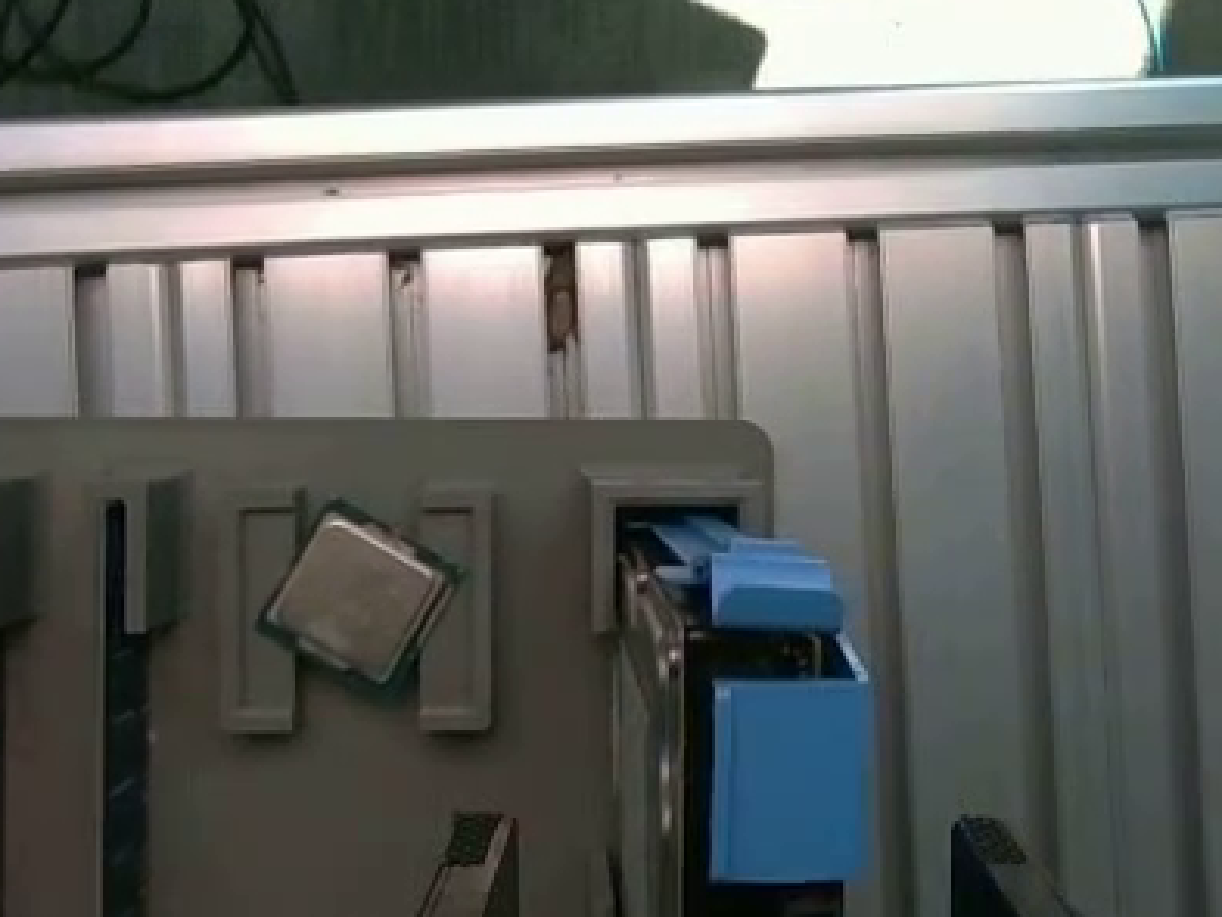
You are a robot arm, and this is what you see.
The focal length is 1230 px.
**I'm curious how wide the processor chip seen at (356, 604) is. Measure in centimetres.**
About 3.6cm.

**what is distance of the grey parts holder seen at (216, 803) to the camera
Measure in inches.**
About 11.9in.

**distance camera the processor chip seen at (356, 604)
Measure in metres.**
About 0.295m.

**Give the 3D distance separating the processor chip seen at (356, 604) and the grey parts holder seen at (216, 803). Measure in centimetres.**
About 6.3cm.

